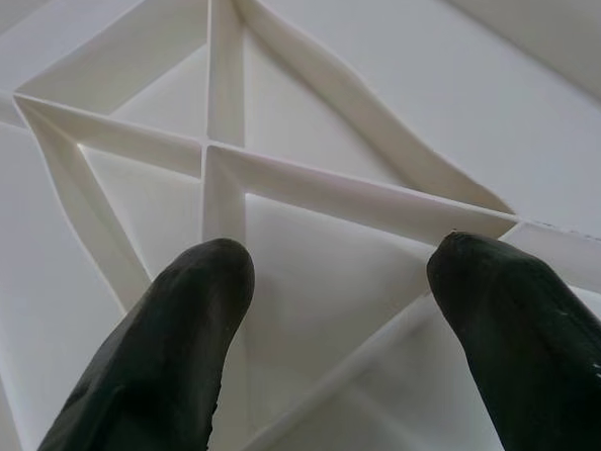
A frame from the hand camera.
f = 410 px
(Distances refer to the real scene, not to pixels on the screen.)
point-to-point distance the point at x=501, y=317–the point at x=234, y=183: 3.7 inches
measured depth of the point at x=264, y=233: 5.3 inches
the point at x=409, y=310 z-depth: 4.4 inches
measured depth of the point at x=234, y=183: 5.4 inches
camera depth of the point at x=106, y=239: 5.6 inches
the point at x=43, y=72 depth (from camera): 6.2 inches
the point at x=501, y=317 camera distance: 2.7 inches
